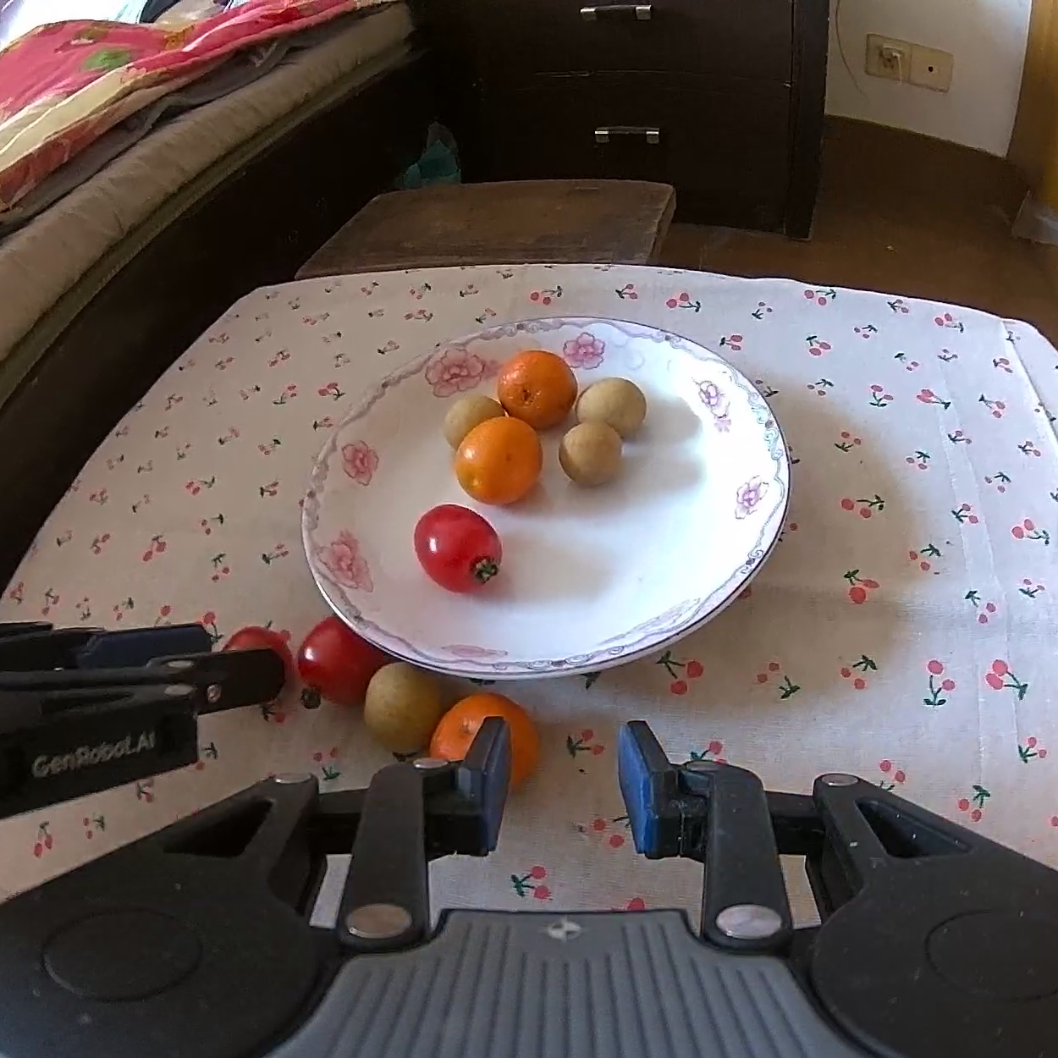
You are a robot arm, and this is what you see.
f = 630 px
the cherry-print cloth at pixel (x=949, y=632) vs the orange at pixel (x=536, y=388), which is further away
Of the cherry-print cloth at pixel (x=949, y=632) and the orange at pixel (x=536, y=388), the one with the larger depth is the orange.
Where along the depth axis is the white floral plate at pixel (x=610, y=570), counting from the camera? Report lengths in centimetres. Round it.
From the lens, the white floral plate at pixel (x=610, y=570) is about 23 cm away.
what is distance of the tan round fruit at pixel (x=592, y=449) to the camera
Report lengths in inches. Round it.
In camera coordinates, the tan round fruit at pixel (x=592, y=449) has a depth of 9 in.
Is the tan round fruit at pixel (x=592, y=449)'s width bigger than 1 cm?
Yes.
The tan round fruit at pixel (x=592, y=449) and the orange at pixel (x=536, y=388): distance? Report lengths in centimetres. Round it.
The segment joining the tan round fruit at pixel (x=592, y=449) and the orange at pixel (x=536, y=388) has a length of 4 cm.
